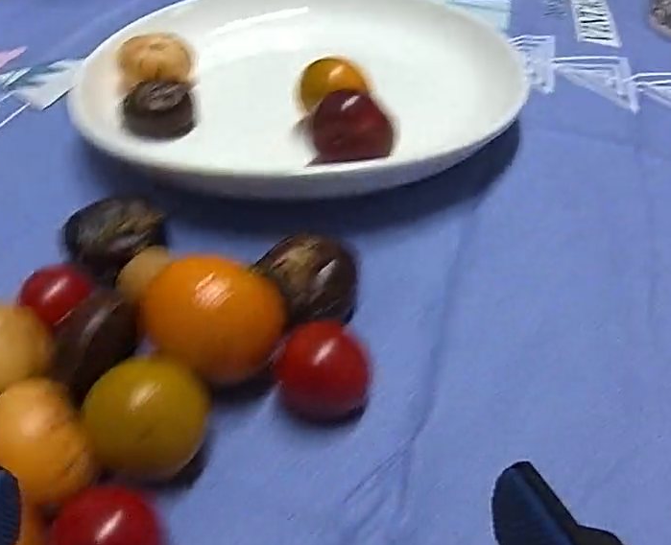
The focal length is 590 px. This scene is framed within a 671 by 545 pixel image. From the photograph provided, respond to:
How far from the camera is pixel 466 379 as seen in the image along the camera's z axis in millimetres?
200

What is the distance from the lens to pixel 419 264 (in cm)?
24.2

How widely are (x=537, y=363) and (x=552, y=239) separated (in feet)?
0.237

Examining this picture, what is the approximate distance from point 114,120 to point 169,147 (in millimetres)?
40

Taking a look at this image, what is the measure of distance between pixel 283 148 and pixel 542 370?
168 mm

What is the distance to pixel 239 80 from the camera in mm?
352

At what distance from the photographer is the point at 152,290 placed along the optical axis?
0.605ft

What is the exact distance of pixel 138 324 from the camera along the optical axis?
0.183m

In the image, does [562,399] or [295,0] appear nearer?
[562,399]

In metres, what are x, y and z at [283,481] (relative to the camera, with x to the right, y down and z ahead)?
(-0.015, 0.064, 0.173)

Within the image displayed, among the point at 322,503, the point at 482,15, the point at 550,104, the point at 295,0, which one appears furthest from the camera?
the point at 482,15

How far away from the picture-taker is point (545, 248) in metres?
0.250

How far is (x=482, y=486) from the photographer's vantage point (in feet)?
0.561

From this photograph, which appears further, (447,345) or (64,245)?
(64,245)

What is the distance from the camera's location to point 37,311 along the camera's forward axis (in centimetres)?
19.6

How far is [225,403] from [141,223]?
0.294ft

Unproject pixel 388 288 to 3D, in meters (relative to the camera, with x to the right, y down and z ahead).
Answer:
(0.021, 0.006, 0.232)

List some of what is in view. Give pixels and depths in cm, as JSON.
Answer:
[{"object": "glossy white ceramic-looking plate", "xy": [467, 99], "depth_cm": 32.6}, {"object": "smooth-skinned red fruit", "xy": [324, 369], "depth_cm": 17.7}, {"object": "matt blue cloth", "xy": [601, 348], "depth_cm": 20.9}]
